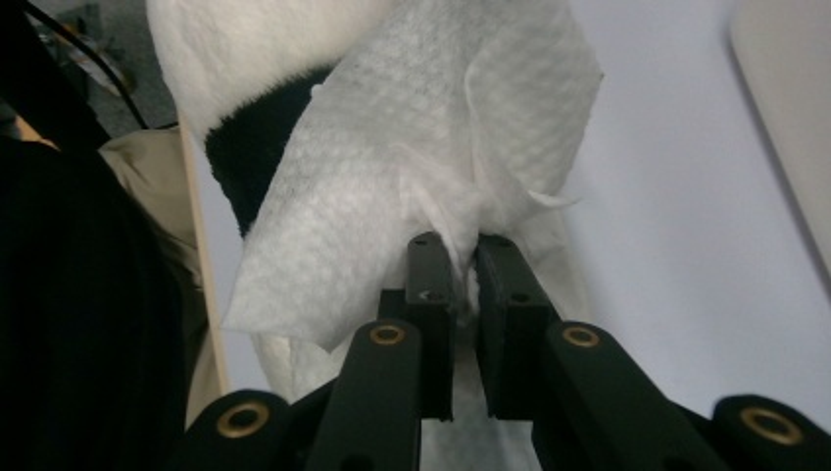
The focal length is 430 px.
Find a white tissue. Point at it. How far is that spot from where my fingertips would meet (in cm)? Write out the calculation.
Where the fingertips would meet: at (449, 260), depth ≈ 11.2 cm
White tissue: at (438, 136), depth ≈ 10.6 cm
Ahead = object depth - fingertip depth = 10.6 - 11.2 = -0.6 cm
Right of the fingertips ≈ -0.3 cm
Down from the fingertips ≈ -3.1 cm
Distance = √(ahead² + right² + down²) = √((-0.6)² + (-0.3)² + (-3.1)²) = 3.2 cm
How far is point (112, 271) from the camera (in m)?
0.31
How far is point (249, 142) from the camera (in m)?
0.16
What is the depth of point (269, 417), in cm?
5.5
